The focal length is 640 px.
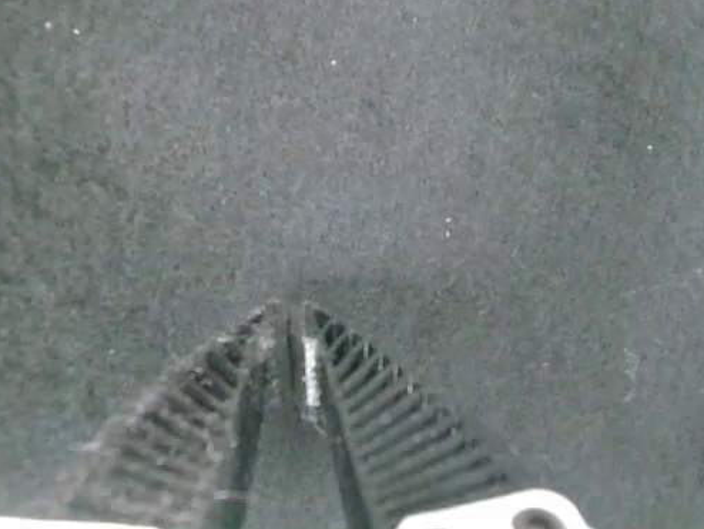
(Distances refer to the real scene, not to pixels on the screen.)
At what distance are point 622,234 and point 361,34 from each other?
7.7 cm

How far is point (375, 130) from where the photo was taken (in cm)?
13.4

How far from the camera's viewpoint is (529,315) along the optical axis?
14.8 cm

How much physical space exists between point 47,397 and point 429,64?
0.329 ft

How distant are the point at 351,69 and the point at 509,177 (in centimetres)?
4.3

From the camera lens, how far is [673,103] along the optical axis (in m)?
0.156

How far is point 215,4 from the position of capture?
0.124 m

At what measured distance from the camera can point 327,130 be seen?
0.431 ft

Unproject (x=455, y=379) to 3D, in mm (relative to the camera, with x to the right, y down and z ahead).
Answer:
(23, 26, 144)

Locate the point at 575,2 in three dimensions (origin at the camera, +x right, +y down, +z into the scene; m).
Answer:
(0.051, -0.060, 0.146)

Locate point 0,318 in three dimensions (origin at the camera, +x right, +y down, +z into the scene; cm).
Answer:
(-6.3, 1.0, 11.7)

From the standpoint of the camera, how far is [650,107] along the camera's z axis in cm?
15.4

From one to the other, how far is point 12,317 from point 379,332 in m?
0.071

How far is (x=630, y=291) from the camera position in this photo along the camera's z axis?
15.6 centimetres

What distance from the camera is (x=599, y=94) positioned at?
0.150m

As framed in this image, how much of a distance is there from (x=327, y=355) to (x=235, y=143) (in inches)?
1.81

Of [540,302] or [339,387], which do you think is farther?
[540,302]

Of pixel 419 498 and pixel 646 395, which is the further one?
pixel 646 395

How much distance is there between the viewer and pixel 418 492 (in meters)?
0.087

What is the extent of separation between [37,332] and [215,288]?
33 mm

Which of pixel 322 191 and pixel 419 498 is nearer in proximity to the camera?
pixel 419 498
